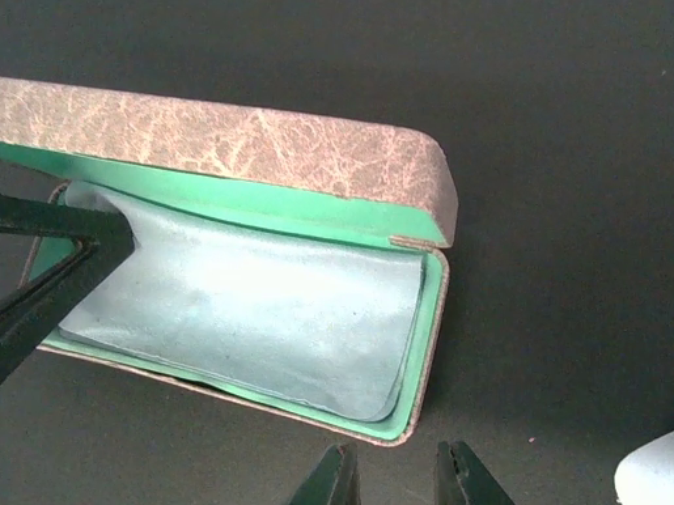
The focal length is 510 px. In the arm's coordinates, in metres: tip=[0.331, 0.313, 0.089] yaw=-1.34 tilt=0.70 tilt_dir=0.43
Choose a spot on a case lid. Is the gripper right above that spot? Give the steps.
Case lid: pixel (371, 179)
Going straight down, the gripper lands at: (436, 443)
Offset right in the image ≈ -0.006 m
Offset up in the image ≈ 0.059 m
Image right, in the arm's axes = (cos(yaw), sin(yaw)) = (cos(-1.34), sin(-1.34)) = (0.229, -0.973)
Image up, in the arm's axes = (-sin(yaw), cos(yaw)) = (0.973, 0.229)
Move = offset right · image right + offset up · image up = -0.006 · (0.229, -0.973) + 0.059 · (0.973, 0.229) = (0.056, 0.019) m
Goal = tip + move = (0.331, 0.313) + (0.056, 0.019) = (0.387, 0.332) m
Distance to move = √(0.056² + 0.019²) = 0.059 m
Lined up (within 0.02 m)? 0.059 ≥ 0.02, so no
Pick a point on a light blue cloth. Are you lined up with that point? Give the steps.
Light blue cloth: pixel (299, 319)
Going straight down, the gripper lands at: (436, 443)
Offset right in the image ≈ -0.049 m
Offset up in the image ≈ 0.043 m
Image right, in the arm's axes = (cos(yaw), sin(yaw)) = (cos(-1.34), sin(-1.34)) = (0.229, -0.973)
Image up, in the arm's axes = (-sin(yaw), cos(yaw)) = (0.973, 0.229)
Move = offset right · image right + offset up · image up = -0.049 · (0.229, -0.973) + 0.043 · (0.973, 0.229) = (0.031, 0.058) m
Goal = tip + move = (0.331, 0.313) + (0.031, 0.058) = (0.362, 0.371) m
Distance to move = √(0.031² + 0.058²) = 0.066 m
Lined up (within 0.02 m)? 0.066 ≥ 0.02, so no
